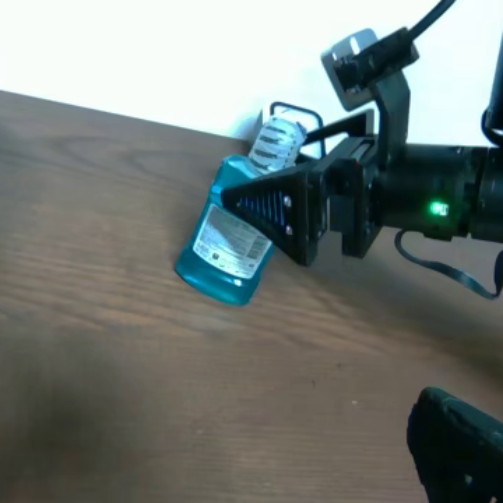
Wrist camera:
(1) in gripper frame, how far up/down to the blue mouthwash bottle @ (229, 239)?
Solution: Down by 8.7 centimeters
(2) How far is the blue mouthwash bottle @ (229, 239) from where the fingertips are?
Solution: Around 29.5 centimeters
